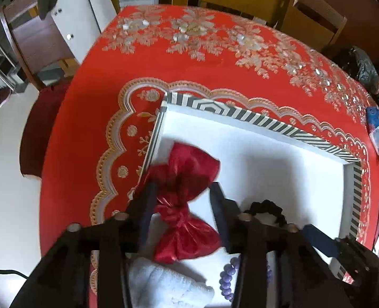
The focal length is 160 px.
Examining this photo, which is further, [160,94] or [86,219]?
[160,94]

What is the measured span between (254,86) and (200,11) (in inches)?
8.54

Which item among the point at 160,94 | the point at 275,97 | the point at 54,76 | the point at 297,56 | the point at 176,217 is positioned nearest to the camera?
the point at 176,217

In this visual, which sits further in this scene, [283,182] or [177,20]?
[177,20]

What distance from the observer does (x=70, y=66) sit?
0.79 meters

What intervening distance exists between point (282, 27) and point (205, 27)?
544 millimetres

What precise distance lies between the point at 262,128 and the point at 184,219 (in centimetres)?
12.1

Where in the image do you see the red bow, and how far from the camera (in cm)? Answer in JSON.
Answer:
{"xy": [184, 208], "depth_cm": 13.0}

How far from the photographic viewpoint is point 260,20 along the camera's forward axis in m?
0.55

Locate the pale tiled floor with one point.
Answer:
(2, 176)

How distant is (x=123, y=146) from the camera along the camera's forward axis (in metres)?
0.16

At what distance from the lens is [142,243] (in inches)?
2.84

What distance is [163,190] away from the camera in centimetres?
12.9

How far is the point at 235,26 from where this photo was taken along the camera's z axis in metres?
0.24

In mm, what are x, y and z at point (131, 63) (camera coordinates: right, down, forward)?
(-78, -121, 185)

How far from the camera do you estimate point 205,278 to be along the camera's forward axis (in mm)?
131

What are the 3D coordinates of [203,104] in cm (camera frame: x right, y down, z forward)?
(1.4, -4.5, 14.7)

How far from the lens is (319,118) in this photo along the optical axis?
0.21m

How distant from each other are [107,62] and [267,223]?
0.941ft
